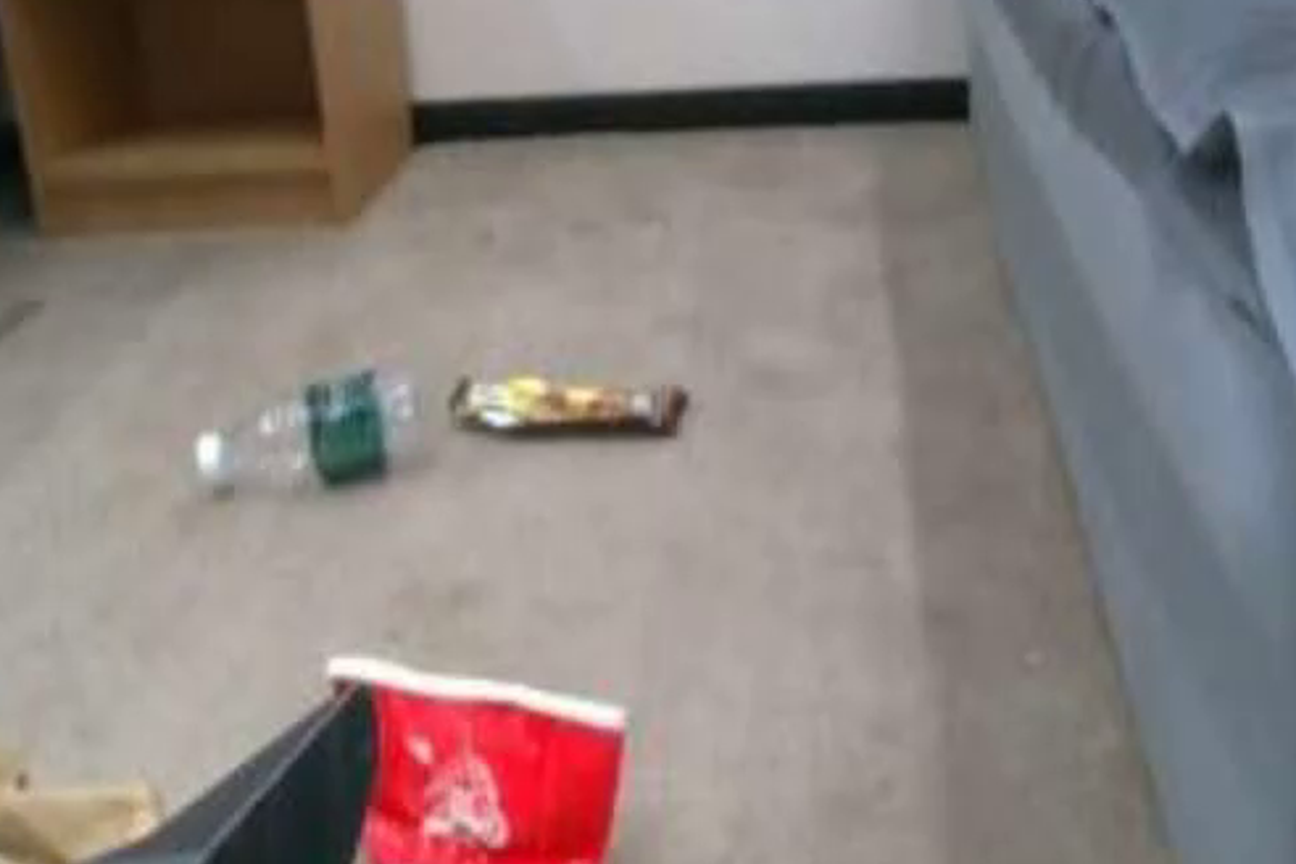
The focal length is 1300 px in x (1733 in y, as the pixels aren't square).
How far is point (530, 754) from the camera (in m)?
0.66
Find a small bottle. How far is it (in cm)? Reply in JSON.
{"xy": [343, 430], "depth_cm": 102.9}
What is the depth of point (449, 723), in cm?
66.7
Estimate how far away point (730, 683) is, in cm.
82.3
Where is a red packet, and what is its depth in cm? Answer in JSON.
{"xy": [491, 807], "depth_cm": 66.6}
